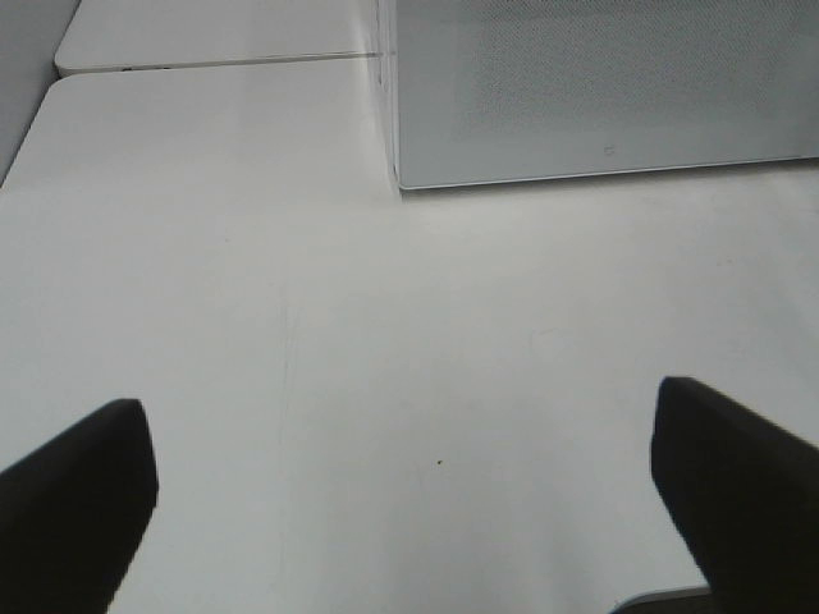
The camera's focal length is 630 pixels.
is the white microwave seen at (502, 90) on the gripper's right side

Yes

How much should the hand move up or down, in its own frame, to line up with the white microwave seen at (502, 90)? Give it in cm. Roughly is fine.

4 up

How far is it, along the gripper's heading, from the fingertips to the white microwave seen at (502, 90)? Give it in cm. Roughly is fine.

39

